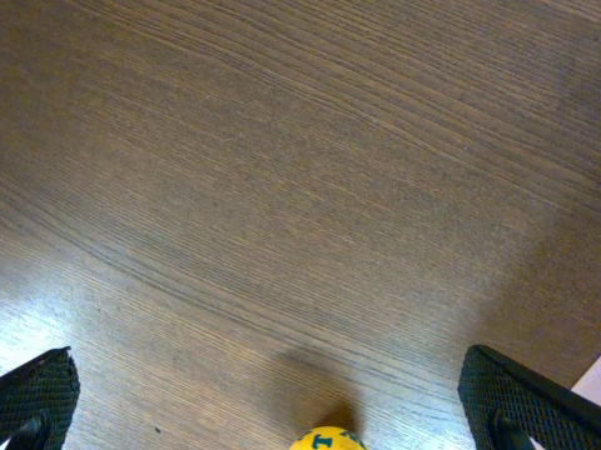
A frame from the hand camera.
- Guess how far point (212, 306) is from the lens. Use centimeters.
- 29.2 cm
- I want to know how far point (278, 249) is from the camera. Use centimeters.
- 28.3 cm
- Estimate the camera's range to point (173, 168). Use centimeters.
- 27.9 cm
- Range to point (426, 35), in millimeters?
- 257 mm
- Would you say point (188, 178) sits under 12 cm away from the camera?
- no
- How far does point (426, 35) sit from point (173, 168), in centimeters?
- 18.5 cm
